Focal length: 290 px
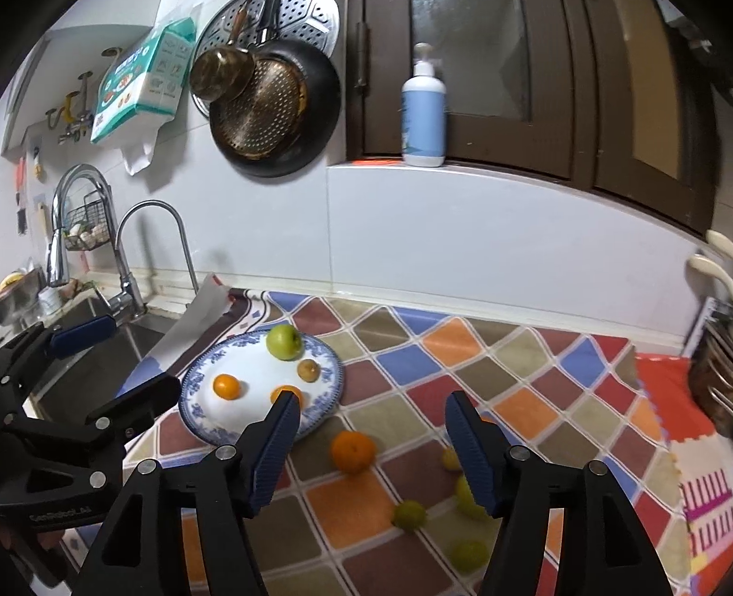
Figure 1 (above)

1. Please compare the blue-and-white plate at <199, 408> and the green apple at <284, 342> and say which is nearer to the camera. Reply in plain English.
Pretty sure it's the blue-and-white plate.
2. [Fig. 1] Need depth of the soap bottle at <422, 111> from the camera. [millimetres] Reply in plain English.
About 321 mm from the camera.
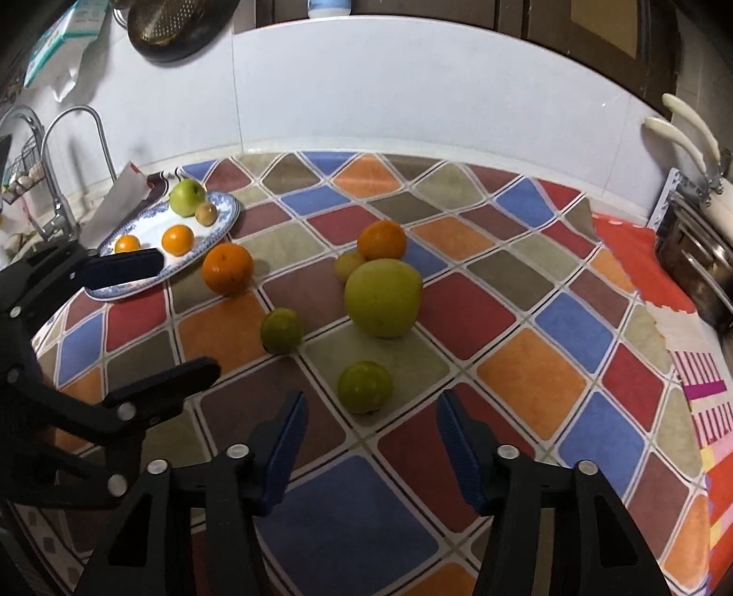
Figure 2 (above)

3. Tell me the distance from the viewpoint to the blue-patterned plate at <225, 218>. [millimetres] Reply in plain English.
Depth: 288 mm.
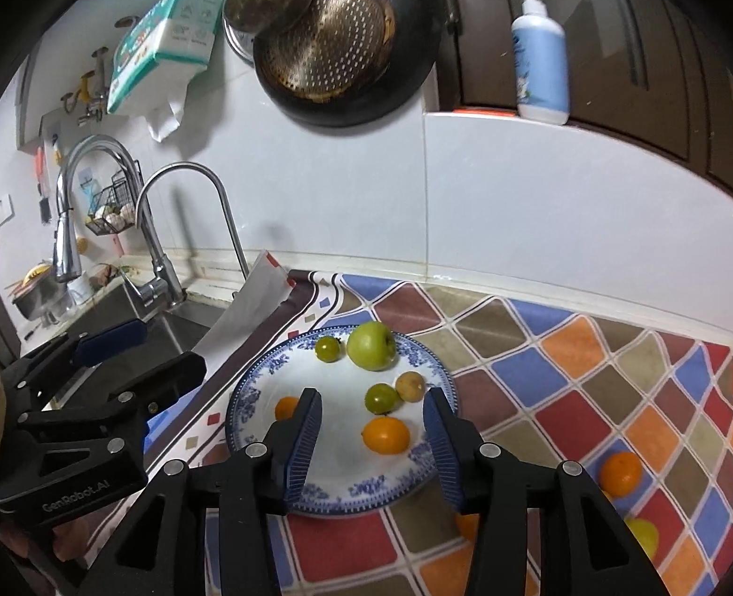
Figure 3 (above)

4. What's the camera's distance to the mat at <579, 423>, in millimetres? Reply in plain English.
201 mm, roughly.
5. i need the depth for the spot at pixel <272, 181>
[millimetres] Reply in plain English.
Estimated at 383 mm.
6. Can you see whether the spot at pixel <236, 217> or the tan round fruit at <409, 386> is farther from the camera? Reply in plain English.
The more distant is the spot at pixel <236, 217>.
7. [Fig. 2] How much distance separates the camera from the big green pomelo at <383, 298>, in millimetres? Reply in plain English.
About 162 mm.
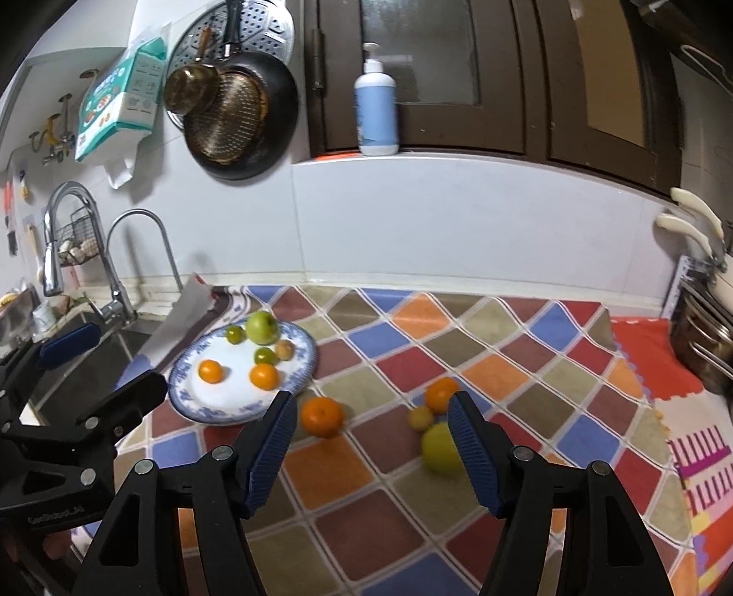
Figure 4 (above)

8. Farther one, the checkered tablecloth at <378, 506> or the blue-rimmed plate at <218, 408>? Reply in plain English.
Looks like the blue-rimmed plate.
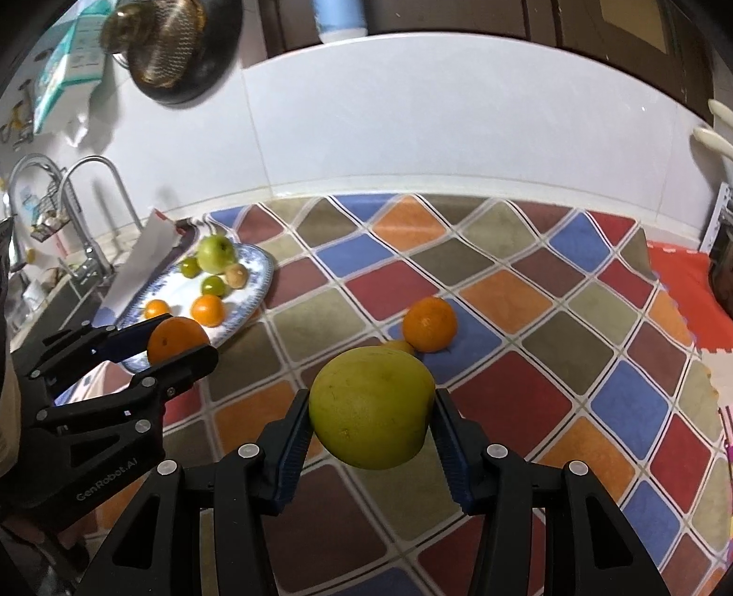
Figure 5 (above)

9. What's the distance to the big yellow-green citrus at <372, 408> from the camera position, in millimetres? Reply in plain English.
Roughly 87 mm.
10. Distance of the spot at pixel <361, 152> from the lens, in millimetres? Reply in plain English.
Its depth is about 333 mm.
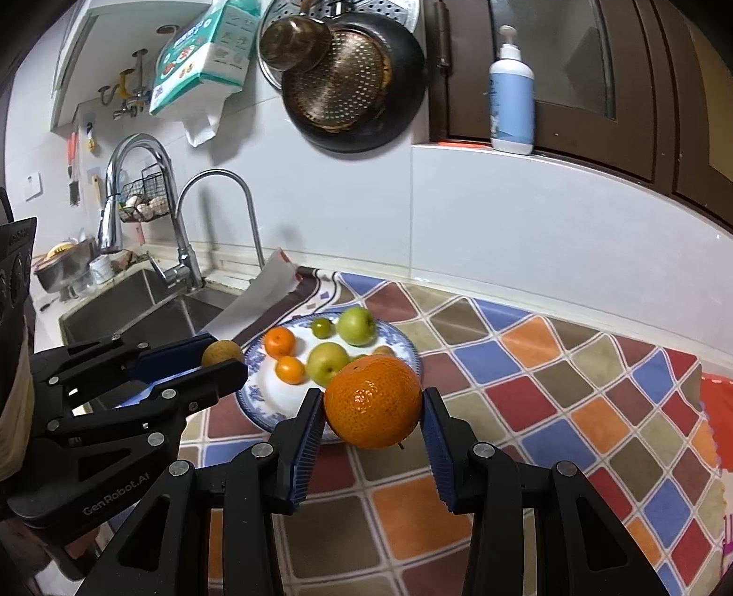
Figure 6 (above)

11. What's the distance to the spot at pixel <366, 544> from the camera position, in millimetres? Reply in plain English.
Roughly 160 mm.
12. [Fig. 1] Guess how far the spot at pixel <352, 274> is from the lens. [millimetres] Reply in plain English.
455 mm, roughly.
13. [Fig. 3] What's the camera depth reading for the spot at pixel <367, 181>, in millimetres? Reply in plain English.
I'd estimate 332 mm.
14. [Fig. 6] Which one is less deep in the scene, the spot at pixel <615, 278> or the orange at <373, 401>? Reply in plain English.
The orange at <373, 401>, by the look of it.
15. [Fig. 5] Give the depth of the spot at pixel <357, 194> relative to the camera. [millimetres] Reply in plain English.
I'd estimate 349 mm.
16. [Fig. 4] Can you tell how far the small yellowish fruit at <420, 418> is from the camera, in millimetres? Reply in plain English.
260 mm from the camera.
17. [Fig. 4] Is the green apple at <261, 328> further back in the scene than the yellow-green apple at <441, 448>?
Yes
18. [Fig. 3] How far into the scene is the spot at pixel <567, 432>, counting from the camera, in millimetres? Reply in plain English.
198 mm, roughly.
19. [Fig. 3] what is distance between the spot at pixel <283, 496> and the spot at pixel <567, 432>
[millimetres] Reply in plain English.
It comes to 258 mm.
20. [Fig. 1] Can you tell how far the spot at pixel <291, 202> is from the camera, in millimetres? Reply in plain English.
Close to 425 mm.
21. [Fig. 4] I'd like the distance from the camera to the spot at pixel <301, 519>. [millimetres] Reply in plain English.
186 mm from the camera.
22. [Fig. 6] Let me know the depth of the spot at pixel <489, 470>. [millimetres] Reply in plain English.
Approximately 63 mm.
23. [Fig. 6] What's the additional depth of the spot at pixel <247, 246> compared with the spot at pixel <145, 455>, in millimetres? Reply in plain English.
Just about 529 mm.
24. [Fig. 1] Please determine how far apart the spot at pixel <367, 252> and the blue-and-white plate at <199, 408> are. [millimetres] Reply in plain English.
I get 318 mm.
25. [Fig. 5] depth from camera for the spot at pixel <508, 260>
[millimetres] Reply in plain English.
The spot at pixel <508, 260> sits about 283 mm away.
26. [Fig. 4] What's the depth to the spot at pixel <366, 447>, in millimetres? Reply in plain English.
I'd say 255 mm.
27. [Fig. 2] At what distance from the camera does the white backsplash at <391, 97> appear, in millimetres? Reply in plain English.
Looks like 318 mm.
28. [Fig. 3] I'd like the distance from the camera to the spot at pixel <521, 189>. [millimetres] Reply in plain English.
It's 262 mm away.
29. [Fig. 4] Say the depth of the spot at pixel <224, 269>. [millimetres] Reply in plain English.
That's 531 mm.
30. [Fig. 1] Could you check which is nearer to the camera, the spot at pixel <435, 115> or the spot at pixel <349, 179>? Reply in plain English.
The spot at pixel <435, 115> sits closer.
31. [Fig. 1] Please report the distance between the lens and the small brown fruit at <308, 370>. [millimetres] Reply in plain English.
It's about 343 mm away.
